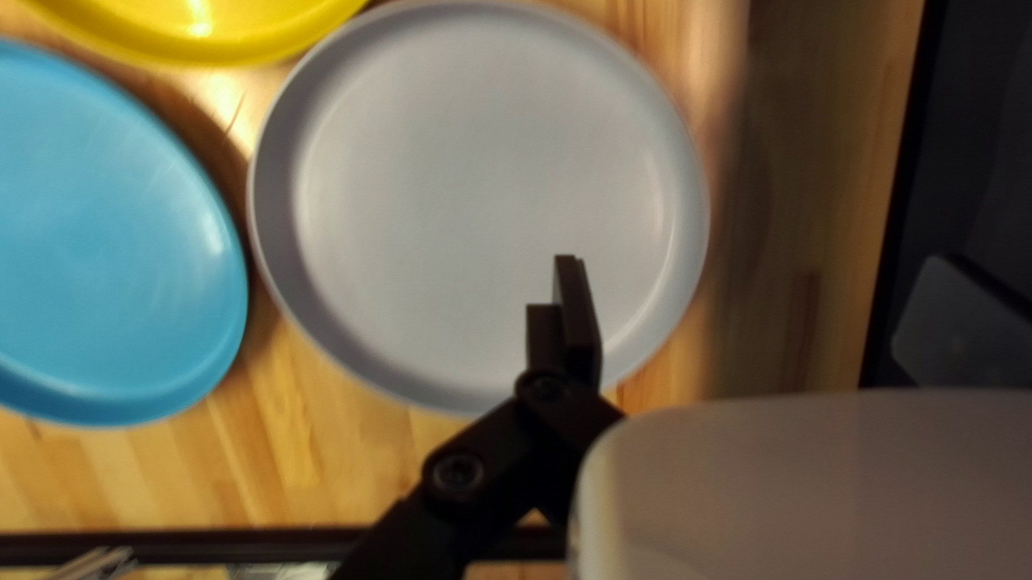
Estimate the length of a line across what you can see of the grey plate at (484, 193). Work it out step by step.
True size ~ 24.8 cm
Edge pixels: (249, 208), (708, 208)
Size in the image = 708 - 249 = 459 px
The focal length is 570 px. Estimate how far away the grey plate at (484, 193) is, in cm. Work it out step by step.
Depth = focal length * true size / size in the image = 570 * 24.8 / 459 = 30.8 cm
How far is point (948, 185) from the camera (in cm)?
31.1
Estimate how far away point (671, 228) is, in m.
0.323
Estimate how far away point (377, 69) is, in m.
0.298
